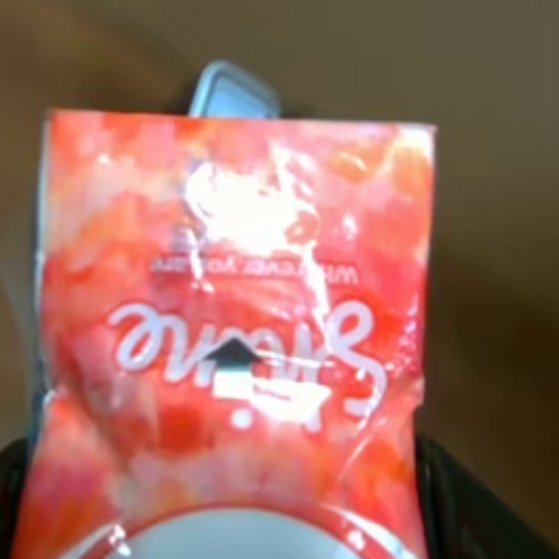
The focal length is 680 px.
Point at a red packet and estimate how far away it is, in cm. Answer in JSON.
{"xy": [235, 231], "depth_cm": 8.5}
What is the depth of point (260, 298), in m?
0.08
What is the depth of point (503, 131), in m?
0.70
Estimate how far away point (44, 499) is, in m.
0.08
